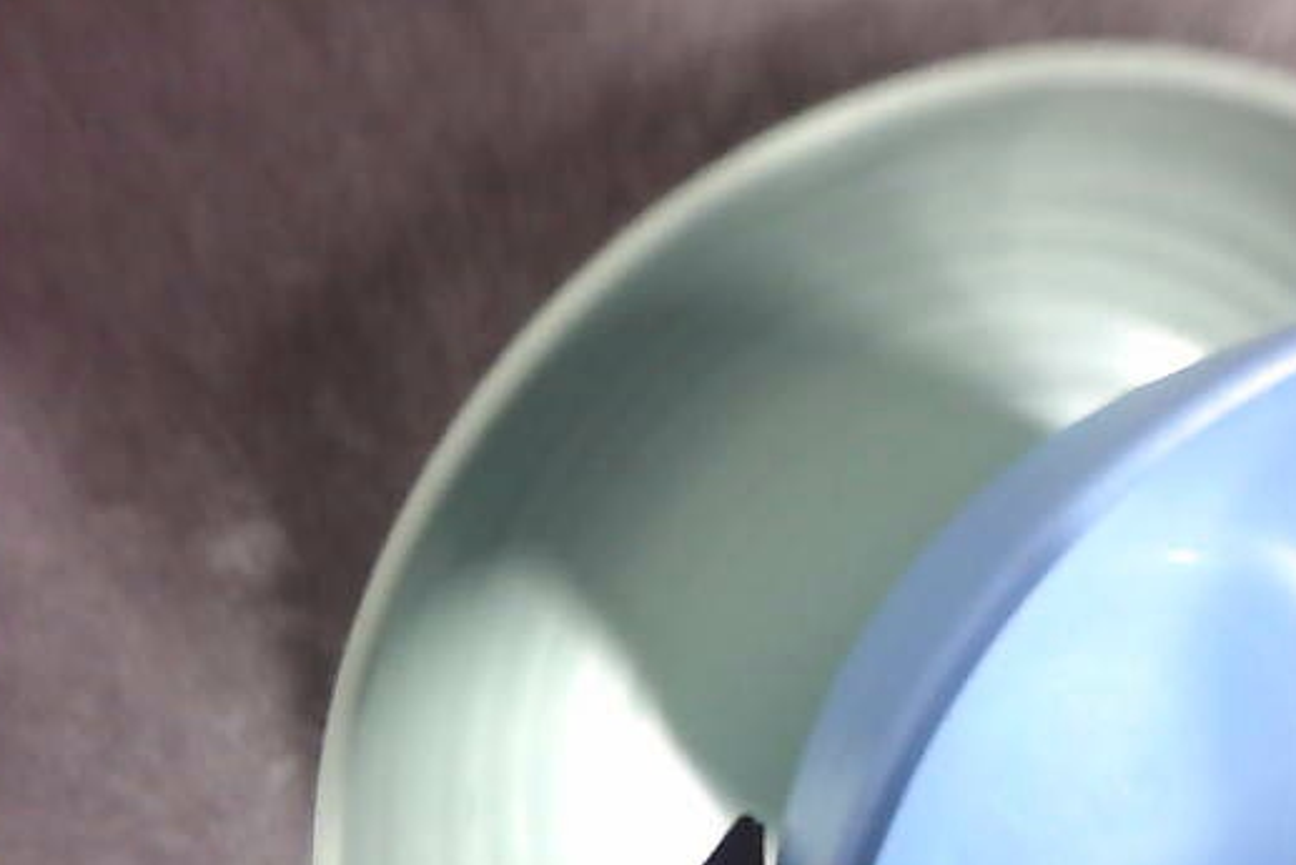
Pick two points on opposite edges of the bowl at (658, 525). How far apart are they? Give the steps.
Actual size ≈ 16.3 cm
Edge pixels: (316, 845), (1291, 78)
Apparent size = √((1291 - 316)² + (845 - 78)²) = 1241 px
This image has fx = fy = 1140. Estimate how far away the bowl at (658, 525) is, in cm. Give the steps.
Distance from the camera = focal length · actual size / apparent size = 1140 · 16.3 / 1241 = 15.0 cm
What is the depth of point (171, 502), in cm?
14.3
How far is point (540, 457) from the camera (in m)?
0.14
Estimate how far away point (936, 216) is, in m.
0.15
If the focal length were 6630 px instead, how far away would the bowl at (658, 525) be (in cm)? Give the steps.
Distance from the camera = focal length · actual size / apparent size = 6630 · 16.3 / 1241 = 87.1 cm
